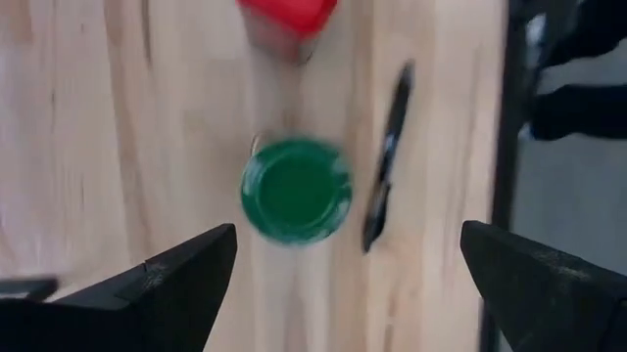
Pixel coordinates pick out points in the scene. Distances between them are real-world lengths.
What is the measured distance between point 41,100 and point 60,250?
10.4 centimetres

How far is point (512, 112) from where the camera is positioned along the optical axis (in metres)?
0.244

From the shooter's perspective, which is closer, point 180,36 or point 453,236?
point 180,36

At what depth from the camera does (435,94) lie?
0.235 metres

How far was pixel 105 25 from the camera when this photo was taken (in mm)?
201

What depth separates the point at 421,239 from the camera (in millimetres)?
255

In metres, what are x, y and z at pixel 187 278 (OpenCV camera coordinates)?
(-0.030, 0.024, 0.075)

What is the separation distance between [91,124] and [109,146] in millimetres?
17

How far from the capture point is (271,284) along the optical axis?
246 millimetres

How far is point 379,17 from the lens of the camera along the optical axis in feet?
0.725

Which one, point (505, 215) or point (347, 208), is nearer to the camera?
point (347, 208)

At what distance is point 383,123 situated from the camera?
0.769ft

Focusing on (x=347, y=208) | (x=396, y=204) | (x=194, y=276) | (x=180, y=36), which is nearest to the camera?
(x=194, y=276)

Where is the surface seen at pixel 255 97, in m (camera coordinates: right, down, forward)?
(-0.042, -0.056, 0.220)

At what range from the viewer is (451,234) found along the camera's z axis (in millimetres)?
257

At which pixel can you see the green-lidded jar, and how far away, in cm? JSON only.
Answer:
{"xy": [296, 191], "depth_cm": 12.7}

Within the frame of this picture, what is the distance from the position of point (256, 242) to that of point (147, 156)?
9.8 cm

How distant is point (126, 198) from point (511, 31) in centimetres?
30.5
